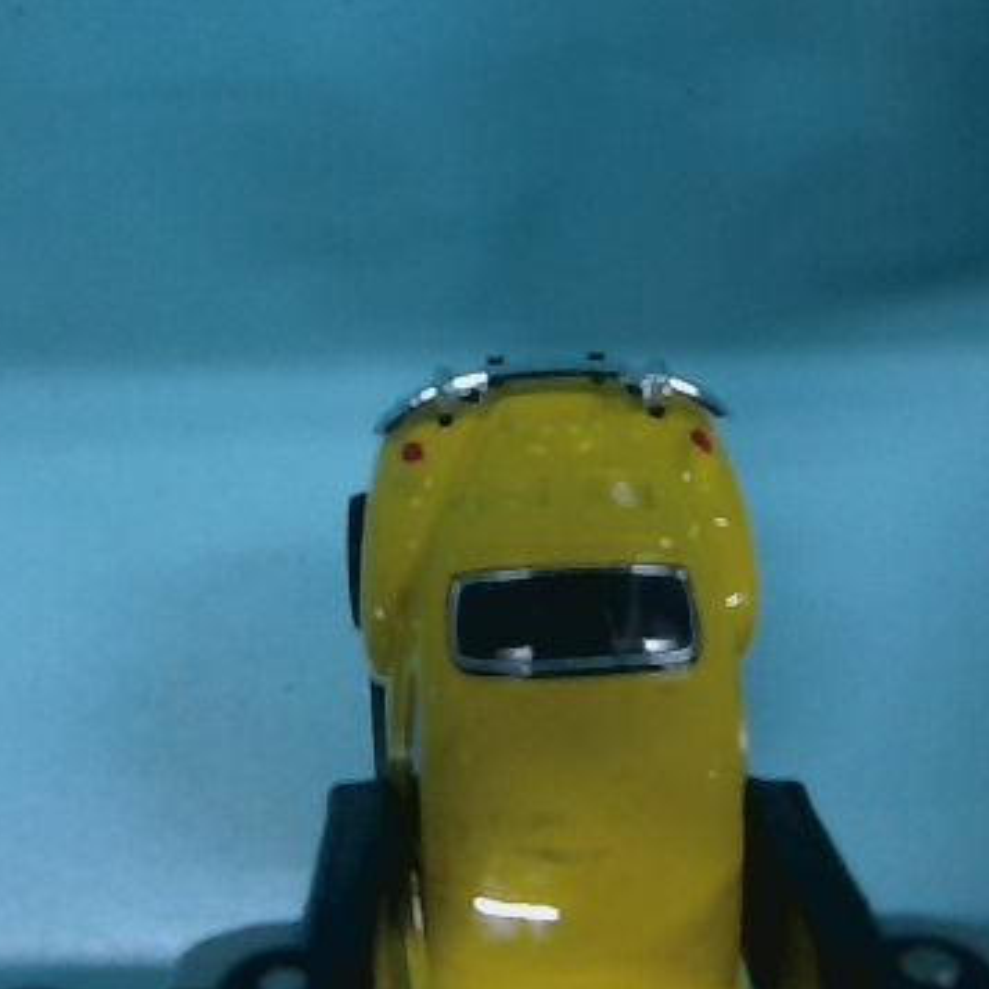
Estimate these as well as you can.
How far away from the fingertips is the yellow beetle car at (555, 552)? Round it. The yellow beetle car at (555, 552) is 2 in away.
